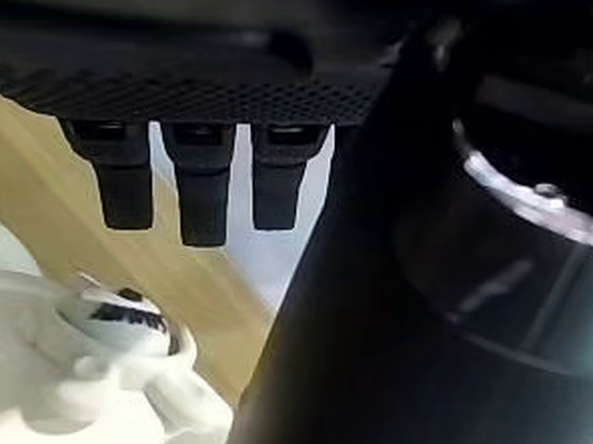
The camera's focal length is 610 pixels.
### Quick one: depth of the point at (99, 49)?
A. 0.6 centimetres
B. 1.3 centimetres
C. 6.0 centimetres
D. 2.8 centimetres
C

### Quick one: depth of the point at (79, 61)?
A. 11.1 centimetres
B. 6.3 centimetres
B

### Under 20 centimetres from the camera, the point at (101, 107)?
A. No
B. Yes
B

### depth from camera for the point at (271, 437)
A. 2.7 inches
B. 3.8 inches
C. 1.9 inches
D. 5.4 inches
A

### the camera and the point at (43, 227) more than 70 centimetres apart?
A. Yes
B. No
B

